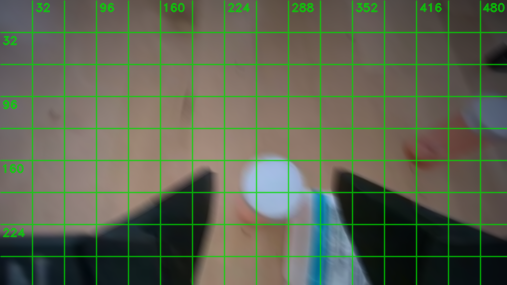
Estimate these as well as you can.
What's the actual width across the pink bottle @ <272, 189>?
2.4 centimetres
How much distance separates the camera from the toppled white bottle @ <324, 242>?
12.1 centimetres
